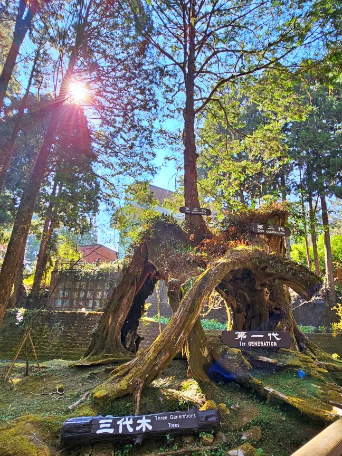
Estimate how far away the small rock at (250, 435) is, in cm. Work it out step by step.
Opposite edges: (241, 434), (262, 434)
Physical size ≈ 24.5 cm
Size in pixels = 262 - 241 = 21 px
Focal length ≈ 270 px
Depth = focal length · physical size / size in pixels = 270 · 24.5 / 21 = 315.0 cm
